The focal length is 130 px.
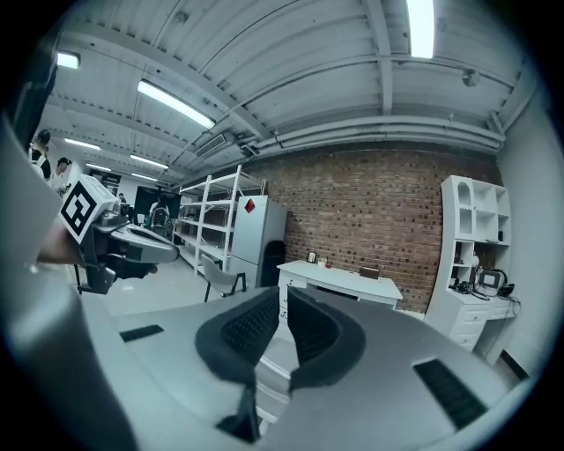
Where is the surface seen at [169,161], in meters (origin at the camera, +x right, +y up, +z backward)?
(-3.686, 2.063, -3.387)

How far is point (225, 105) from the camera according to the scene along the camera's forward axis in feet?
4.414

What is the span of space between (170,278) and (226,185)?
1.952 metres

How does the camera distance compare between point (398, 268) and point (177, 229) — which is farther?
point (177, 229)

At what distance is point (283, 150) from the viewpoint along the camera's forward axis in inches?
79.32

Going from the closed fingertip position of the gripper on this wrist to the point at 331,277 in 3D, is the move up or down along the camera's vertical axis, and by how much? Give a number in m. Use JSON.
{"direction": "down", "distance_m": 0.478}

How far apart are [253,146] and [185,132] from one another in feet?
5.280

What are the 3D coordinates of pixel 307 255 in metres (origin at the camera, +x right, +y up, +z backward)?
(0.377, -0.449, -1.798)

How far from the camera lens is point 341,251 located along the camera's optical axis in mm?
1566

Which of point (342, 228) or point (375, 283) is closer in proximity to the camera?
point (375, 283)

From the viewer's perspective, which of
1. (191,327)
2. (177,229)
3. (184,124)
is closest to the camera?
(191,327)

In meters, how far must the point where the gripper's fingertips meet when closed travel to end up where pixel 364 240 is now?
1.671

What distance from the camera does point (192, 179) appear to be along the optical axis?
403.1cm

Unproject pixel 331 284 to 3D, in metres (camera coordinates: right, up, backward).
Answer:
(0.444, -0.527, -1.056)

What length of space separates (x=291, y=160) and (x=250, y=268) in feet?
5.878

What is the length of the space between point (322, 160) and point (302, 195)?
0.604 meters

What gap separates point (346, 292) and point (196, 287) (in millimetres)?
2095

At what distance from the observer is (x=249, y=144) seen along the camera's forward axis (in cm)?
209.4

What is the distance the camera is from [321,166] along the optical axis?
181.9 cm

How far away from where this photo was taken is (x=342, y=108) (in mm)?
1371

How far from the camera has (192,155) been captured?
3.012 m

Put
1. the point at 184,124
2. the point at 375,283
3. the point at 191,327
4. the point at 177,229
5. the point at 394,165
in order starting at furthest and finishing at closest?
1. the point at 177,229
2. the point at 184,124
3. the point at 394,165
4. the point at 375,283
5. the point at 191,327

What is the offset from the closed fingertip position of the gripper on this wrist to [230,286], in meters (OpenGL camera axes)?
(-0.509, -0.592, -1.127)

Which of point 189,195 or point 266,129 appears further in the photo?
point 189,195

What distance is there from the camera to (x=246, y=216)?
5.413 feet

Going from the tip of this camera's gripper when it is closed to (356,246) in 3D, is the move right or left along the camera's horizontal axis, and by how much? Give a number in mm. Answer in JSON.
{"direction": "right", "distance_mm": 926}

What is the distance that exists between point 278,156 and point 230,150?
37.59 inches
